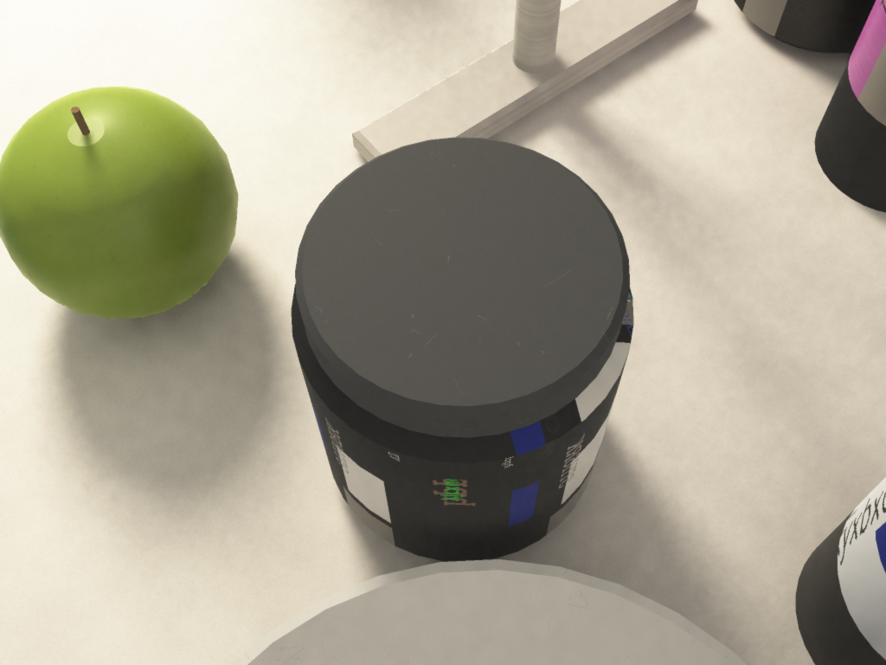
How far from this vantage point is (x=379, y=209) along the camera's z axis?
0.255 metres

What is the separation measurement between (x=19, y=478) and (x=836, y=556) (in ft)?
0.838

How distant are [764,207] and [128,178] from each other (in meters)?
0.232

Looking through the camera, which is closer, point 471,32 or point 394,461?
point 394,461

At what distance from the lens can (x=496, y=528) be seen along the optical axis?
0.286 meters

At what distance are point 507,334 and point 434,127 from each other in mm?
175

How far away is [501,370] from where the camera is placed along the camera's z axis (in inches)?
9.12

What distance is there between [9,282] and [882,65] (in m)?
0.319

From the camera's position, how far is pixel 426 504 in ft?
0.885

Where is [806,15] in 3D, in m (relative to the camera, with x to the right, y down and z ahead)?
(0.146, -0.127, 0.403)

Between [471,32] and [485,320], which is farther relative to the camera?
[471,32]

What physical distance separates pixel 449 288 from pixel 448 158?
4.0 centimetres

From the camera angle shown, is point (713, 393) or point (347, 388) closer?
point (347, 388)

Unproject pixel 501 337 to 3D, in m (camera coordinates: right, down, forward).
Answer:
(0.014, 0.001, 0.236)

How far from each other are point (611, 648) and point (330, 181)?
8.15 inches

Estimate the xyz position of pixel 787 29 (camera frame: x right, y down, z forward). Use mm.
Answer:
(142, -124, 413)

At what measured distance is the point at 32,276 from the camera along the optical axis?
0.323 metres

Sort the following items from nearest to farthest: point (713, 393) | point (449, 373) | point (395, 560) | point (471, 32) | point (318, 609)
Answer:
point (449, 373) < point (318, 609) < point (395, 560) < point (713, 393) < point (471, 32)

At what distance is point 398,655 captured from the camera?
28.4 centimetres

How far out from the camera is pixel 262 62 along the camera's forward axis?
42.6 centimetres

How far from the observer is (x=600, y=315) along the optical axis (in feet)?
0.783

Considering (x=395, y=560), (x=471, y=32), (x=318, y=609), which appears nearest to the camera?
(x=318, y=609)

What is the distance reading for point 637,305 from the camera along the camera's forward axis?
0.363 m
